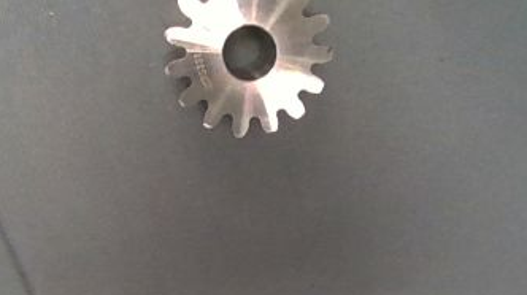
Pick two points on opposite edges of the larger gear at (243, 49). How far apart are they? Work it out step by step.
True span ≈ 4.0 cm
Opposite edges: (185, 54), (314, 43)
Span in the image = √((314 − 185)² + (54 − 43)²) = 129 px
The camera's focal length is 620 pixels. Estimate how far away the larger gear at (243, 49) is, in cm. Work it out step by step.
Depth = focal length × true span ÷ span in the image = 620 × 4.0 ÷ 129 = 19.2 cm
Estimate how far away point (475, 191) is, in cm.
25.1
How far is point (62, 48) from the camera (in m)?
0.21
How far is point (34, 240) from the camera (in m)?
0.24
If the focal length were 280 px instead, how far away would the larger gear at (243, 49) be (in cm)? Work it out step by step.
Depth = focal length × true span ÷ span in the image = 280 × 4.0 ÷ 129 = 8.7 cm
